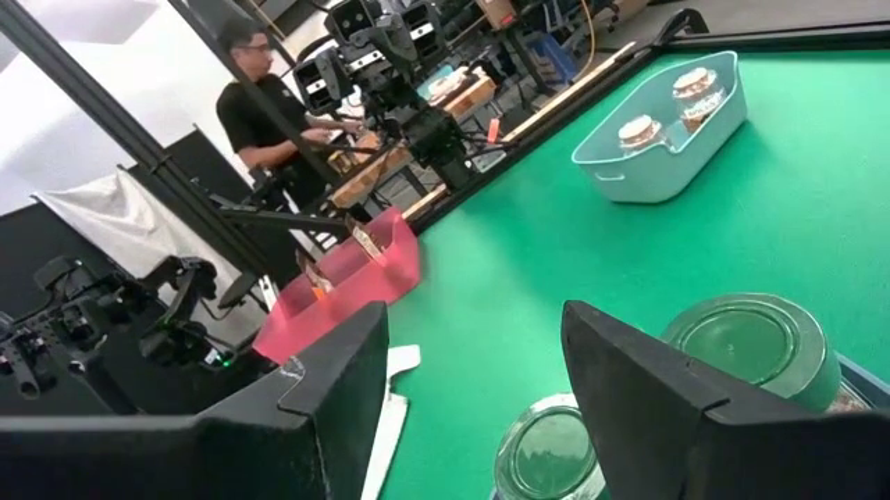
State the up/down offset of the green jar at (x=748, y=332) from the gripper's pointing line in the gripper frame.
14 mm down

Along the approach direction, how far must the gripper still advance to reach the green jar at (x=748, y=332)?
18 mm

How far left/right must the TCP travel to sit in line with the green jar at (x=748, y=332)?
79 mm to the right

